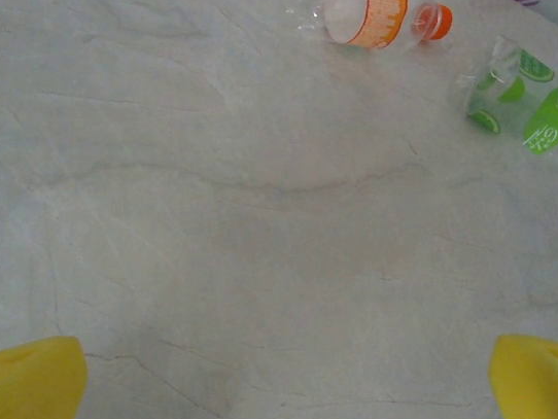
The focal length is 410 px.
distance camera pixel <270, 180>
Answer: 28.6 cm
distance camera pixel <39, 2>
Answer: 27.4 cm
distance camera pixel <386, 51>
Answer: 36.1 cm
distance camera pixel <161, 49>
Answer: 29.1 cm
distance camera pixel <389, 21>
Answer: 31.4 cm
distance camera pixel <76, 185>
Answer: 24.5 cm
